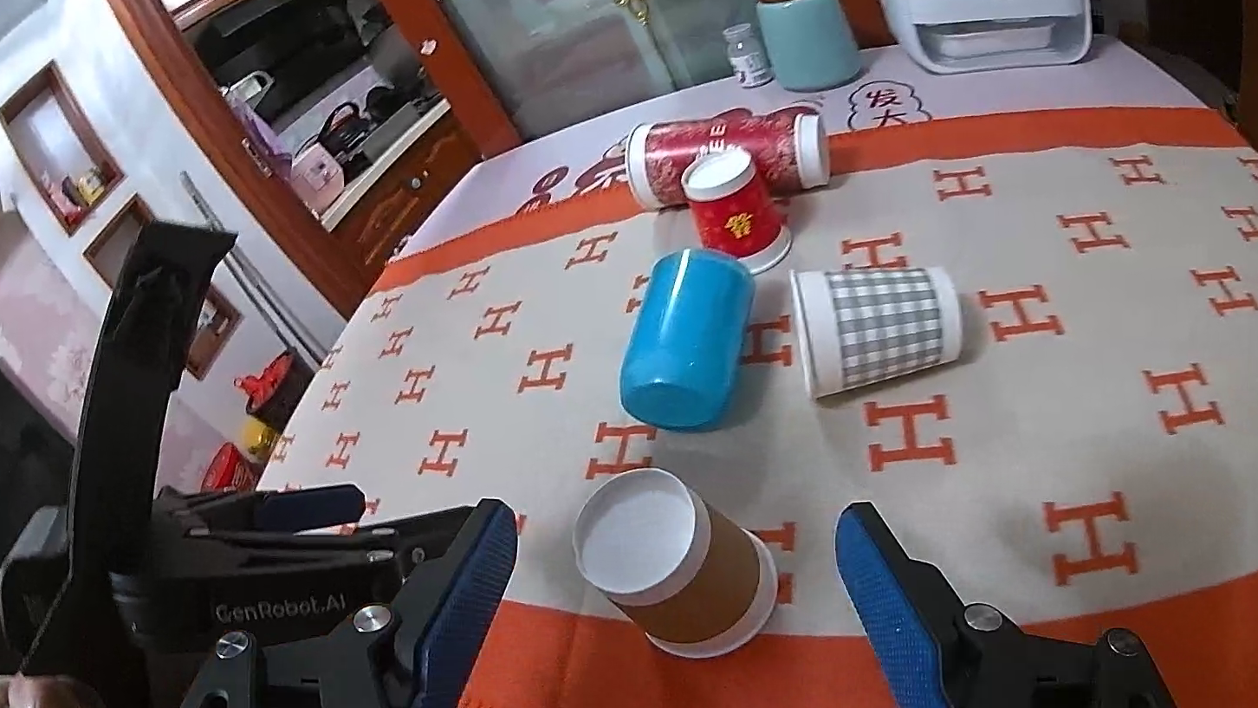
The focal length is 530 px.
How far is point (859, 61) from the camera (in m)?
0.598
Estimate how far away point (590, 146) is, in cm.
77.9
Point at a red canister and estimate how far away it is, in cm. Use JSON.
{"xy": [725, 154], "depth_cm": 40.1}
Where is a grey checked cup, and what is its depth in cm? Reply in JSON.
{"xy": [883, 329], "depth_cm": 27.0}
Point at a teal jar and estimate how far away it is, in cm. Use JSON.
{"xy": [805, 34], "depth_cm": 55.6}
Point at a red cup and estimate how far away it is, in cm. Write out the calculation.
Location: (734, 211)
Opposite edges: (696, 230), (770, 192)
Span in the image = sqrt((770 - 696)**2 + (230 - 192)**2) = 83 px
True span ~ 6.6 cm
Distance from the camera = focal length * true span / span in the image = 530 * 6.6 / 83 = 42.1 cm
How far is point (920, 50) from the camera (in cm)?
52.3
